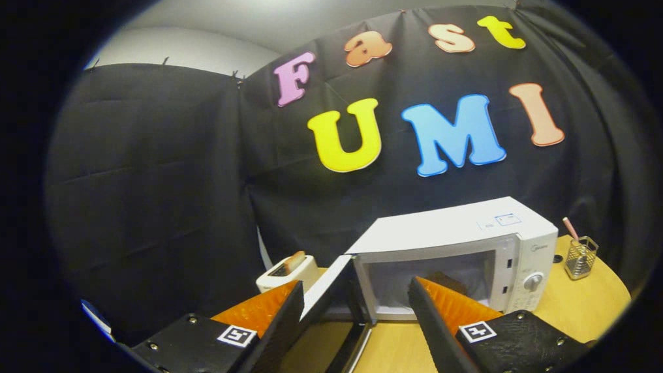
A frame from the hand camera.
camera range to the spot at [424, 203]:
27.8in
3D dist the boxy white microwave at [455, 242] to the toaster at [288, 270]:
17.0in
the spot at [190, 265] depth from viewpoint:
27.4in
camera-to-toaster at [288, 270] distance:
20.8in
